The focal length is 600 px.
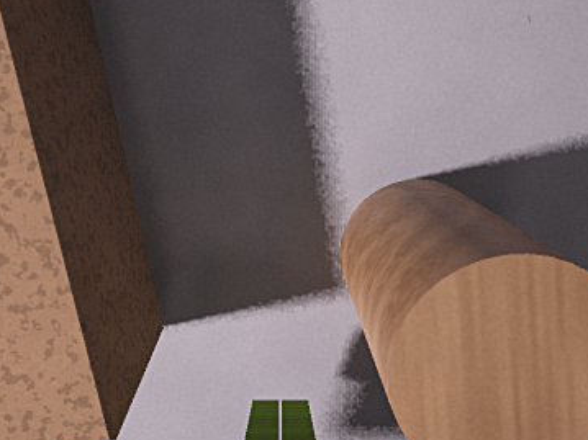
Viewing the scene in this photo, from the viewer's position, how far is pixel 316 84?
13.5 cm

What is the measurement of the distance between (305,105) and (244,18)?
23 millimetres

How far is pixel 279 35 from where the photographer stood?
0.432 feet

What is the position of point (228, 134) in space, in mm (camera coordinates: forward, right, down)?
(137, -15, -20)

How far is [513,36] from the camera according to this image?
13.4cm

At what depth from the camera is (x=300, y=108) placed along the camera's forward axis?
0.14 metres

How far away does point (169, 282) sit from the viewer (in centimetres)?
14.5

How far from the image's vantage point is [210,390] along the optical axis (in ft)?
0.50

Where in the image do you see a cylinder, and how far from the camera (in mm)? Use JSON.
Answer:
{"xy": [485, 336], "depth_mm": 86}

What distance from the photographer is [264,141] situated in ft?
0.45

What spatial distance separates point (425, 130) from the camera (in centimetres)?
13.8

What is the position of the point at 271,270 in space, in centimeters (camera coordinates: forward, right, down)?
(14.5, -0.6, 1.2)
